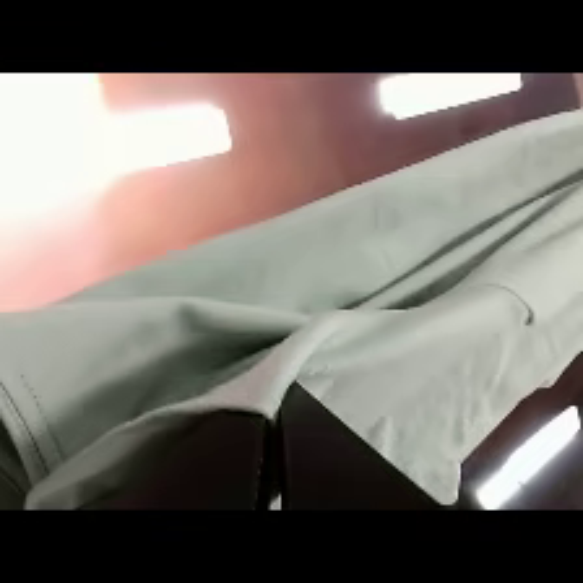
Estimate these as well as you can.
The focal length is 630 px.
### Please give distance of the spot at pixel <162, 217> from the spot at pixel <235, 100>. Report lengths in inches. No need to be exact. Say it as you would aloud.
three inches

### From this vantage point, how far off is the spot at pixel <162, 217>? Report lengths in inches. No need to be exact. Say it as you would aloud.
eleven inches

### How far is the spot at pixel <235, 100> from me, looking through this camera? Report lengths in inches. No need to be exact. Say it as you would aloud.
eleven inches

